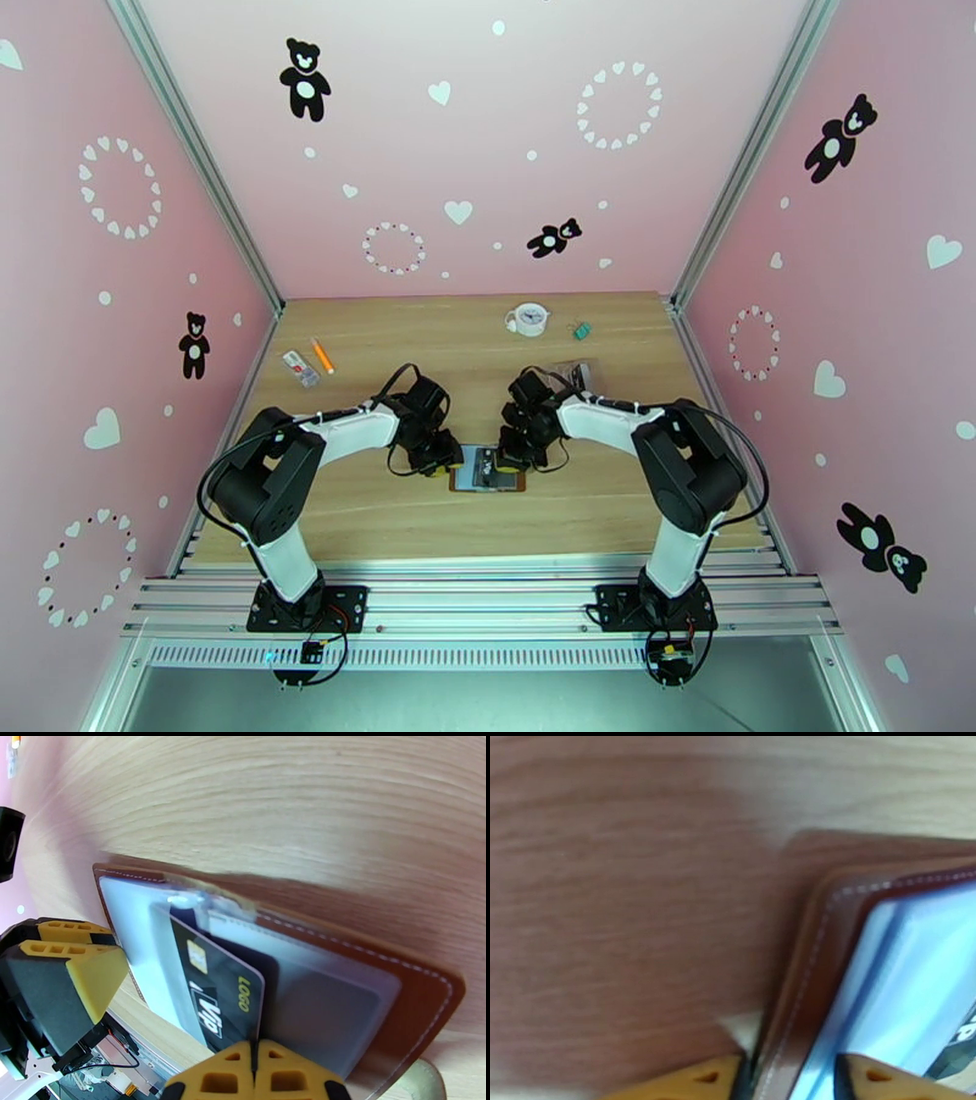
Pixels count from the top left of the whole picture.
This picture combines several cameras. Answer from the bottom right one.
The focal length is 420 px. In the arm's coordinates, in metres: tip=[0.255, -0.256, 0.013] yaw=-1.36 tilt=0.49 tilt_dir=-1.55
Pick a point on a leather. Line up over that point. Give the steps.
Leather: at (810, 951)
Going straight down, the gripper lands at: (792, 1068)
Gap right in the image: about 0.002 m
Gap up in the image: about 0.038 m
Image right, in the arm's axes = (cos(yaw), sin(yaw)) = (cos(-1.36), sin(-1.36)) = (0.209, -0.978)
Image up, in the arm's axes = (-sin(yaw), cos(yaw)) = (0.978, 0.209)
Move = gap right * image right + gap up * image up = 0.002 * (0.209, -0.978) + 0.038 * (0.978, 0.209) = (0.038, 0.006) m
New position = tip + move = (0.255, -0.256) + (0.038, 0.006) = (0.293, -0.250) m
Distance to move = sqrt(0.038^2 + 0.006^2) = 0.038 m
Already lined up (within 0.02 m)? 0.038 >= 0.02, so no
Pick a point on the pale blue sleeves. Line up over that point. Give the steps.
Pale blue sleeves: at (918, 963)
Going straight down, the gripper lands at: (792, 1068)
Gap right in the image: about 0.027 m
Gap up in the image: about 0.027 m
Image right, in the arm's axes = (cos(yaw), sin(yaw)) = (cos(-1.36), sin(-1.36)) = (0.209, -0.978)
Image up, in the arm's axes = (-sin(yaw), cos(yaw)) = (0.978, 0.209)
Move = gap right * image right + gap up * image up = 0.027 * (0.209, -0.978) + 0.027 * (0.978, 0.209) = (0.032, -0.021) m
New position = tip + move = (0.255, -0.256) + (0.032, -0.021) = (0.287, -0.277) m
Distance to move = sqrt(0.032^2 + (-0.021)^2) = 0.038 m
Already lined up (within 0.02 m)? 0.038 >= 0.02, so no
